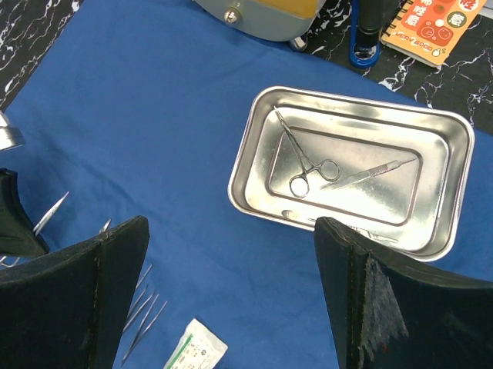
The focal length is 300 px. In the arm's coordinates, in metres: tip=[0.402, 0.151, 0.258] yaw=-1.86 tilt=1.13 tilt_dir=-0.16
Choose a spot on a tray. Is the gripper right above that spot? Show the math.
Tray: pixel (404, 207)
Going straight down, the gripper lands at: (287, 243)
Error right in the picture: about 0.137 m
Error up in the picture: about 0.038 m
Picture right, in the arm's axes = (cos(yaw), sin(yaw)) = (cos(-1.86), sin(-1.86)) = (-0.285, -0.958)
Picture up, in the arm's axes = (-sin(yaw), cos(yaw)) = (0.958, -0.285)
Move = error right * picture right + error up * picture up = 0.137 * (-0.285, -0.958) + 0.038 * (0.958, -0.285) = (-0.003, -0.142) m
New position = tip + move = (0.402, 0.151) + (-0.003, -0.142) = (0.399, 0.009) m
Length of the move = sqrt((-0.003)^2 + (-0.142)^2) = 0.142 m
Lined up (within 0.02 m)? 0.142 >= 0.02, so no
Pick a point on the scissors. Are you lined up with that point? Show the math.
Scissors: pixel (326, 167)
Going straight down, the gripper lands at: (287, 243)
Error right in the picture: about 0.052 m
Error up in the picture: about 0.093 m
Picture right, in the arm's axes = (cos(yaw), sin(yaw)) = (cos(-1.86), sin(-1.86)) = (-0.285, -0.958)
Picture up, in the arm's axes = (-sin(yaw), cos(yaw)) = (0.958, -0.285)
Move = error right * picture right + error up * picture up = 0.052 * (-0.285, -0.958) + 0.093 * (0.958, -0.285) = (0.074, -0.076) m
New position = tip + move = (0.402, 0.151) + (0.074, -0.076) = (0.476, 0.075) m
Length of the move = sqrt(0.074^2 + (-0.076)^2) = 0.106 m
Lined up (within 0.02 m)? 0.106 >= 0.02, so no
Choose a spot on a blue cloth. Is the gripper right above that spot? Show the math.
Blue cloth: pixel (131, 114)
Going straight down, the gripper lands at: (287, 243)
Error right in the picture: about -0.230 m
Error up in the picture: about 0.197 m
Picture right, in the arm's axes = (cos(yaw), sin(yaw)) = (cos(-1.86), sin(-1.86)) = (-0.285, -0.958)
Picture up, in the arm's axes = (-sin(yaw), cos(yaw)) = (0.958, -0.285)
Move = error right * picture right + error up * picture up = -0.230 * (-0.285, -0.958) + 0.197 * (0.958, -0.285) = (0.254, 0.164) m
New position = tip + move = (0.402, 0.151) + (0.254, 0.164) = (0.656, 0.315) m
Length of the move = sqrt(0.254^2 + 0.164^2) = 0.302 m
Lined up (within 0.02 m)? 0.302 >= 0.02, so no
